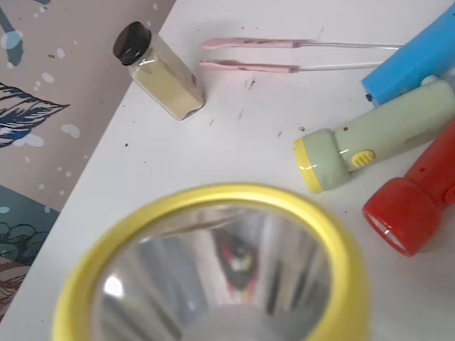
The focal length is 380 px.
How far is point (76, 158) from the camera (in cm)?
60.3
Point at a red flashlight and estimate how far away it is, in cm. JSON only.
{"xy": [403, 211], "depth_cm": 24.5}
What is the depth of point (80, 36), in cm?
56.5
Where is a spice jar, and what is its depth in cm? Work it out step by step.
Pixel: (161, 74)
Opposite edges: (141, 87), (176, 55)
Size in the image = sqrt((176 - 141)^2 + (87 - 55)^2) = 47 px
Real size ≈ 5.0 cm
Distance = focal length * real size / size in the image = 380 * 5.0 / 47 = 40.4 cm
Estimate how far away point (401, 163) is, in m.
0.30
